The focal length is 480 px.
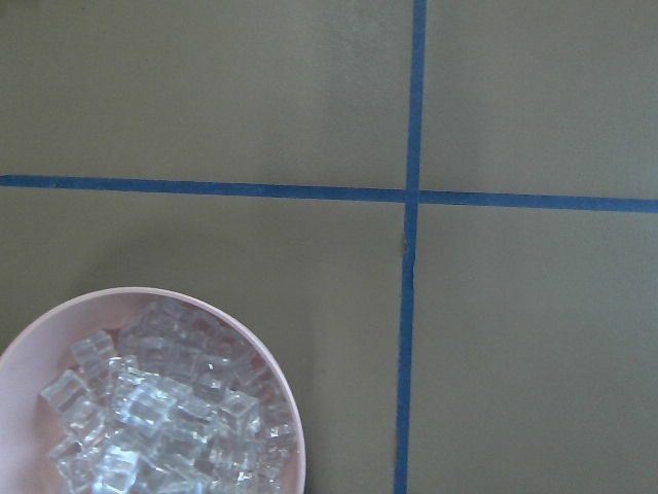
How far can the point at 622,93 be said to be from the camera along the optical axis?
36.6cm

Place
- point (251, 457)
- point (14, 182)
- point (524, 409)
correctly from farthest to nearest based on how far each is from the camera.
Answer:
point (14, 182) → point (524, 409) → point (251, 457)

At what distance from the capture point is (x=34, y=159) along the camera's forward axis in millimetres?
392

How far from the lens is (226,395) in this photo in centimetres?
31.6

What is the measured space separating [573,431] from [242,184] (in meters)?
0.318

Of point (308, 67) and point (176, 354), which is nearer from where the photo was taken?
point (176, 354)

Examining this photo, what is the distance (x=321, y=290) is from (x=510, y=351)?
0.500ft

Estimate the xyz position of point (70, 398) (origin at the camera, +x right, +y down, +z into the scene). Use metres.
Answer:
(-0.181, 0.107, 0.331)

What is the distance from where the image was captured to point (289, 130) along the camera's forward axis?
0.380m

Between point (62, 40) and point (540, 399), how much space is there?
0.480 metres

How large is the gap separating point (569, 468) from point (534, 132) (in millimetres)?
258

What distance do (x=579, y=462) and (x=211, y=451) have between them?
272 millimetres

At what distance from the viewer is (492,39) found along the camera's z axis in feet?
1.226

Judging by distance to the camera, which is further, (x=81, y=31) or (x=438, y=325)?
(x=81, y=31)

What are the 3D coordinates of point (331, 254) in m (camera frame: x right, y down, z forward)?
(0.001, 0.007, 0.374)

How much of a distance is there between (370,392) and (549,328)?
5.72 inches

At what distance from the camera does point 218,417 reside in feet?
1.027

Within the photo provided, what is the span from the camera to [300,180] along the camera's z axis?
14.89 inches

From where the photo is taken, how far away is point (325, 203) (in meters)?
0.376

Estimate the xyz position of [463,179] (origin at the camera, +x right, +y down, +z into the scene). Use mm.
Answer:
(104, -51, 371)

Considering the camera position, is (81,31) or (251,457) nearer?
(251,457)

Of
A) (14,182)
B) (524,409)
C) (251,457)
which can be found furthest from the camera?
(14,182)

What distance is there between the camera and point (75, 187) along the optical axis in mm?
389
